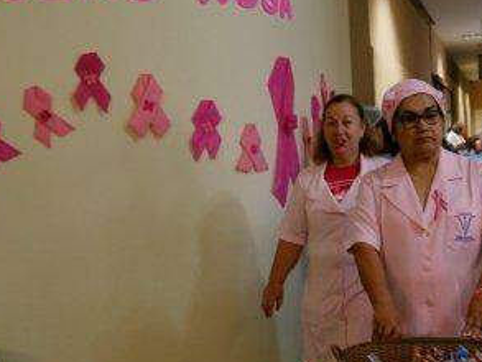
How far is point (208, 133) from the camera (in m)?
3.730
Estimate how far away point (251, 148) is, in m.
3.926
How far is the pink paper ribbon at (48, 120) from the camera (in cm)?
345.9
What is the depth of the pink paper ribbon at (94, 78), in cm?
350.2
